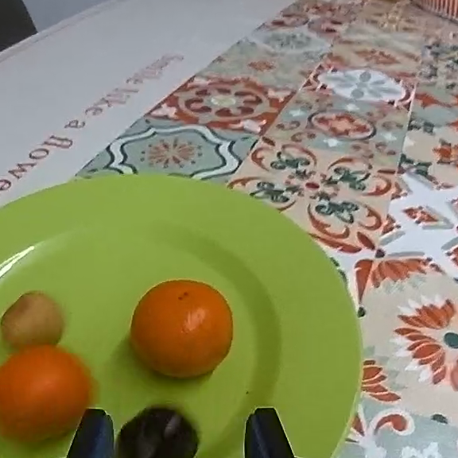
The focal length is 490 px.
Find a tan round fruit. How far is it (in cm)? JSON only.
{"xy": [32, 321], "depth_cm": 20.0}
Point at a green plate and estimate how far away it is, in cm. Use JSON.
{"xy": [94, 242], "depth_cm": 25.7}
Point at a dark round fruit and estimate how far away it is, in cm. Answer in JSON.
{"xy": [161, 440], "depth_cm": 15.4}
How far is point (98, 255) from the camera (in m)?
0.25
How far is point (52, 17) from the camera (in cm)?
117.0
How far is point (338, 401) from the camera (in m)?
0.17
